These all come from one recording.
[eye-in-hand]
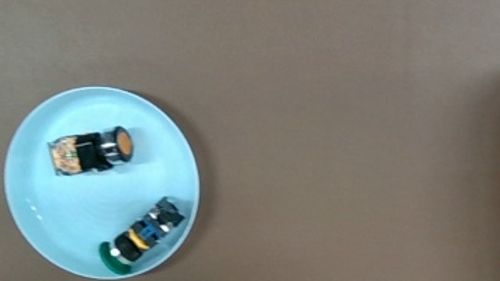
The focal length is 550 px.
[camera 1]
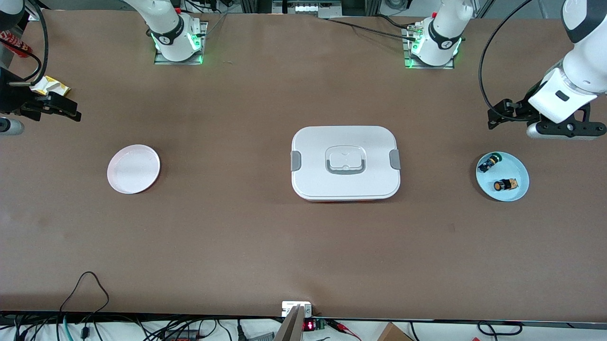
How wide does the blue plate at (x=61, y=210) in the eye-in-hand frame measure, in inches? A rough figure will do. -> 7 in
